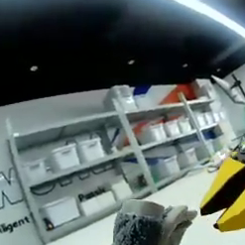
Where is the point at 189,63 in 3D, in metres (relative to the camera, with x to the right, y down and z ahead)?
(1.498, -1.393, 4.576)

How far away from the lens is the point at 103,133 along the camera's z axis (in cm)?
353.1

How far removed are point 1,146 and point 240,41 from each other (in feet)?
17.839

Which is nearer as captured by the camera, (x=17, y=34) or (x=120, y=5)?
(x=17, y=34)

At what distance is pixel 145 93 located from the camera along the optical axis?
15.389ft

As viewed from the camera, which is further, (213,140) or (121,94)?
(213,140)

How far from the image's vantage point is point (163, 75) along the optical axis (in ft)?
15.048

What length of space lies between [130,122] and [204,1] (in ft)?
8.130

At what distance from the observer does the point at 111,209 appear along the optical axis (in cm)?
247.2

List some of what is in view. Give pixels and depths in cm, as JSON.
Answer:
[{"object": "towel", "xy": [139, 244], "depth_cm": 6.7}]

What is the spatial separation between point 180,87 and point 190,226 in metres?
5.247

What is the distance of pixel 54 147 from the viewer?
2.975 meters

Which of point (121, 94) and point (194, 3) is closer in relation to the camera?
point (194, 3)

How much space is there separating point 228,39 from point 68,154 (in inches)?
165.38

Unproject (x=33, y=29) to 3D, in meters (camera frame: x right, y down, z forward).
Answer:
(-1.044, -1.138, 2.162)

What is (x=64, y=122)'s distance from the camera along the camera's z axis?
2.628m

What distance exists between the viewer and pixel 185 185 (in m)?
1.119

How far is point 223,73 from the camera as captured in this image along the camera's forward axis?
18.978 feet
